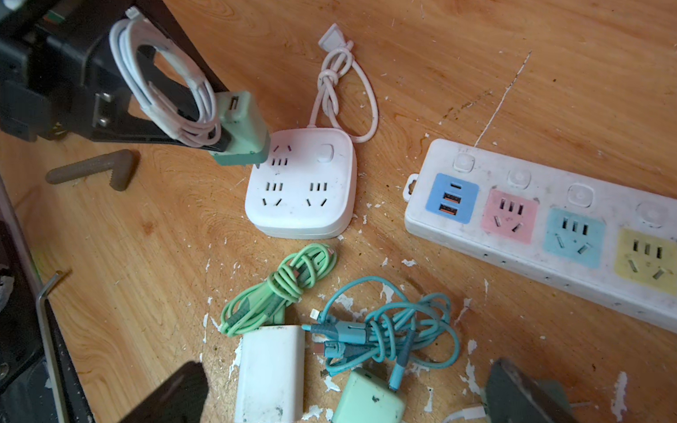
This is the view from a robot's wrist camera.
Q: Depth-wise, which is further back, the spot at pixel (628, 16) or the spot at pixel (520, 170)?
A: spot at pixel (628, 16)
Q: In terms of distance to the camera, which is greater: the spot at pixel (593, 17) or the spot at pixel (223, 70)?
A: spot at pixel (223, 70)
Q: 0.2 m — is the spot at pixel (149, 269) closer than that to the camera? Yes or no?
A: No.
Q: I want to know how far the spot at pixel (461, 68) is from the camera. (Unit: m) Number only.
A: 0.318
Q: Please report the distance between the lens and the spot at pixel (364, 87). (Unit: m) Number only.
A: 0.338
